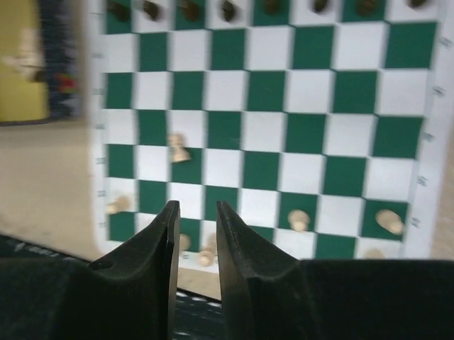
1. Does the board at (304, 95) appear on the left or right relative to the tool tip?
right
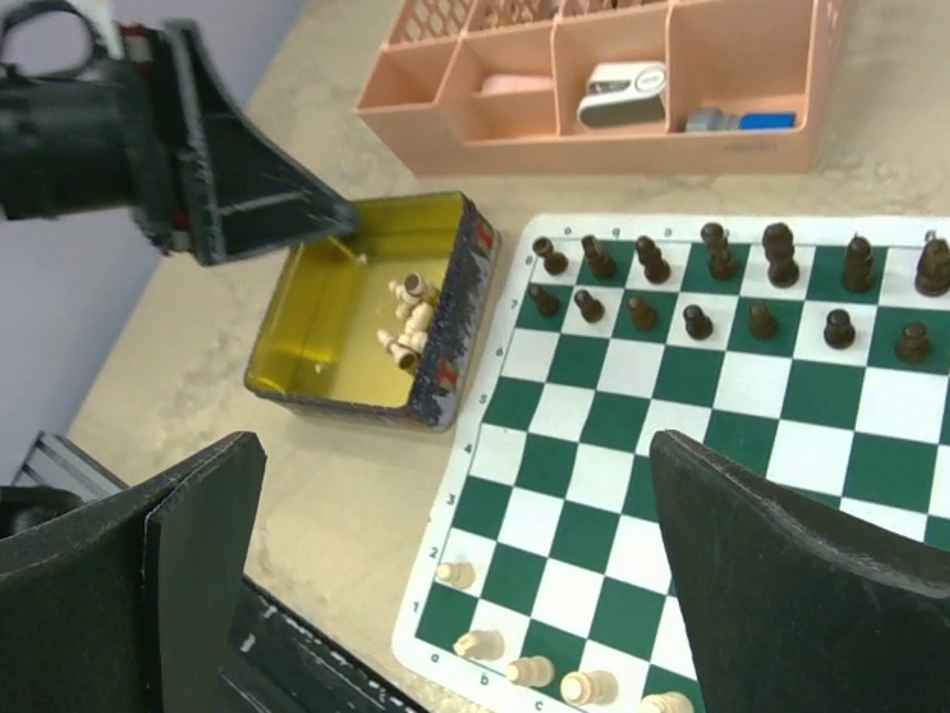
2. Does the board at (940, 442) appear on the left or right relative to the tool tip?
right
